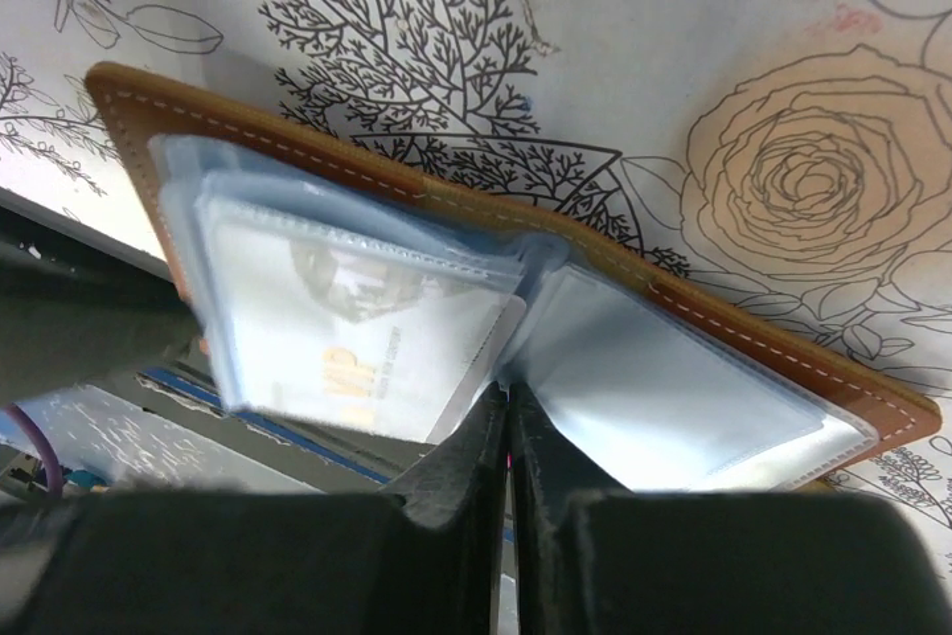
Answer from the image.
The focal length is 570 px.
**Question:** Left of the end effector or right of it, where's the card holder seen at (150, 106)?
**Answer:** left

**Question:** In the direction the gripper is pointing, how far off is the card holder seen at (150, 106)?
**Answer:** ~7mm

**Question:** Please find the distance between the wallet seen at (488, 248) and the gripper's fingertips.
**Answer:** ~55mm

